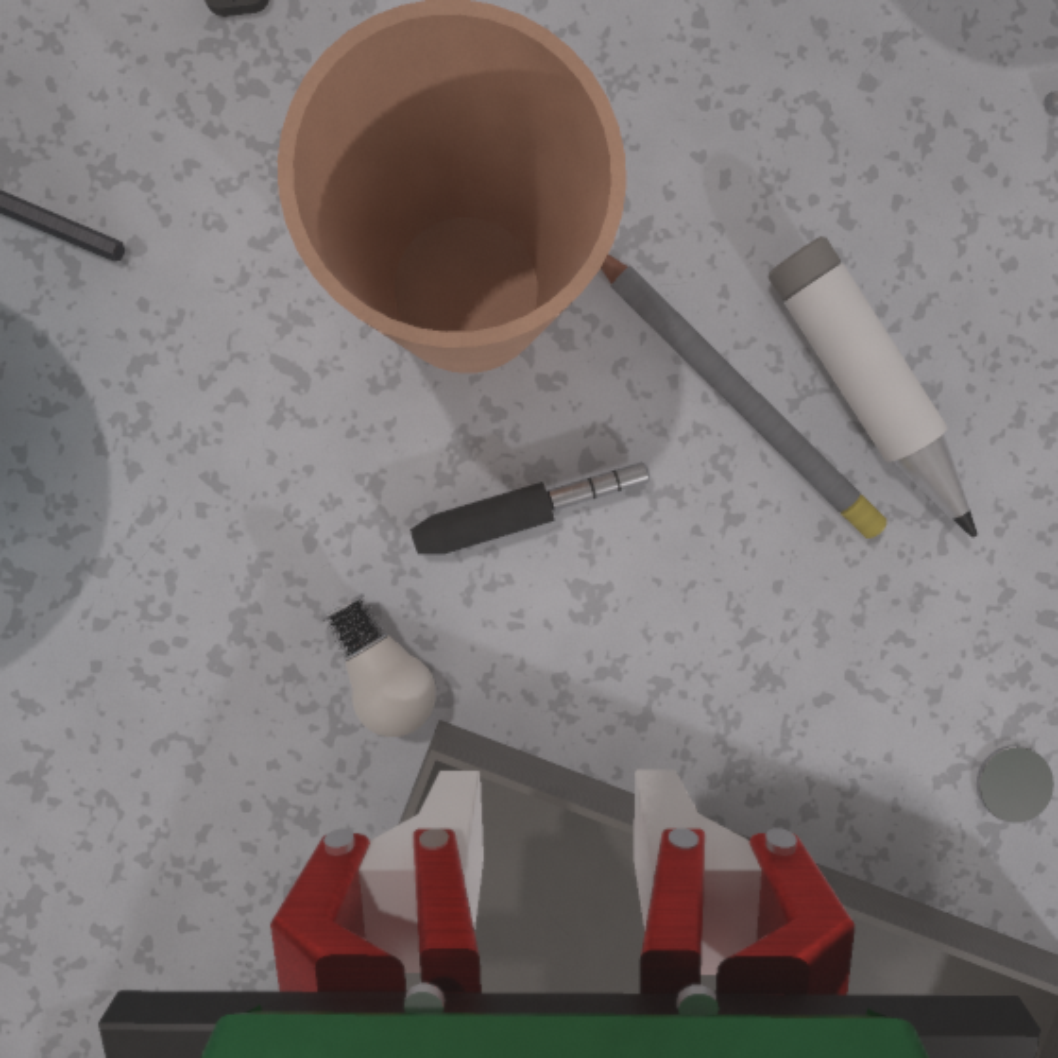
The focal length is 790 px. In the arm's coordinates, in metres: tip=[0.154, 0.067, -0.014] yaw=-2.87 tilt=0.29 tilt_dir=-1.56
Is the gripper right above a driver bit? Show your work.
Driver bit: at (61, 227)
Where the gripper would land: (534, 711)
Error right in the image ≈ -0.130 m
Error up in the image ≈ 0.140 m
Image right, in the arm's axes = (cos(yaw), sin(yaw)) = (cos(-2.87), sin(-2.87)) = (-0.963, -0.268)
Image up, in the arm's axes = (-sin(yaw), cos(yaw)) = (0.268, -0.963)
Move = error right · image right + error up · image up = -0.130 · (-0.963, -0.268) + 0.140 · (0.268, -0.963) = (0.163, -0.100) m
New position = tip + move = (0.154, 0.067) + (0.163, -0.100) = (0.317, -0.033) m
Length of the move = √(0.163² + (-0.100)²) = 0.191 m
Lined up (within 0.02 m)? 0.191 ≥ 0.02, so no
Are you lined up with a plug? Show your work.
Plug: at (516, 511)
Where the gripper would land: (534, 711)
Error right in the image ≈ -0.004 m
Error up in the image ≈ 0.059 m
Image right, in the arm's axes = (cos(yaw), sin(yaw)) = (cos(-2.87), sin(-2.87)) = (-0.963, -0.268)
Image up, in the arm's axes = (-sin(yaw), cos(yaw)) = (0.268, -0.963)
Move = error right · image right + error up · image up = -0.004 · (-0.963, -0.268) + 0.059 · (0.268, -0.963) = (0.020, -0.056) m
New position = tip + move = (0.154, 0.067) + (0.020, -0.056) = (0.174, 0.011) m
Length of the move = √(0.020² + (-0.056)²) = 0.059 m
Lined up (within 0.02 m)? 0.059 ≥ 0.02, so no
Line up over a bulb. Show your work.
Bulb: at (382, 673)
Where the gripper would land: (534, 711)
Error right in the image ≈ -0.041 m
Error up in the image ≈ 0.016 m
Image right, in the arm's axes = (cos(yaw), sin(yaw)) = (cos(-2.87), sin(-2.87)) = (-0.963, -0.268)
Image up, in the arm's axes = (-sin(yaw), cos(yaw)) = (0.268, -0.963)
Move = error right · image right + error up · image up = -0.041 · (-0.963, -0.268) + 0.016 · (0.268, -0.963) = (0.044, -0.004) m
New position = tip + move = (0.154, 0.067) + (0.044, -0.004) = (0.198, 0.063) m
Length of the move = √(0.044² + (-0.004)²) = 0.044 m
Lined up before the move (within 0.02 m)? 0.044 ≥ 0.02, so no
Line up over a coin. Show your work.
Coin: at (1015, 784)
Where the gripper would land: (534, 711)
Error right in the image ≈ 0.146 m
Error up in the image ≈ -0.025 m
Image right, in the arm's axes = (cos(yaw), sin(yaw)) = (cos(-2.87), sin(-2.87)) = (-0.963, -0.268)
Image up, in the arm's axes = (-sin(yaw), cos(yaw)) = (0.268, -0.963)
Move = error right · image right + error up · image up = 0.146 · (-0.963, -0.268) + (-0.025) · (0.268, -0.963) = (-0.147, -0.015) m
New position = tip + move = (0.154, 0.067) + (-0.147, -0.015) = (0.007, 0.052) m
Length of the move = √((-0.147)² + (-0.015)²) = 0.148 m
Lined up before the move (within 0.02 m)? 0.148 ≥ 0.02, so no
